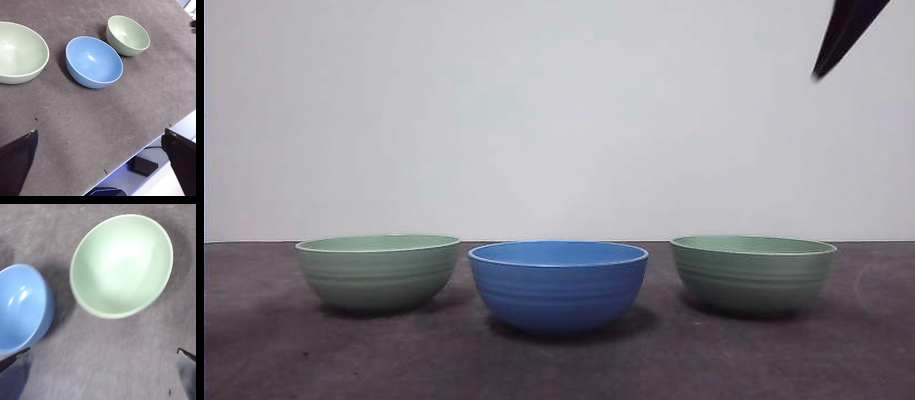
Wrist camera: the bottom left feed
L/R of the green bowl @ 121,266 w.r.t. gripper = Right.
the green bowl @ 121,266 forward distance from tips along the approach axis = 20.6 cm.
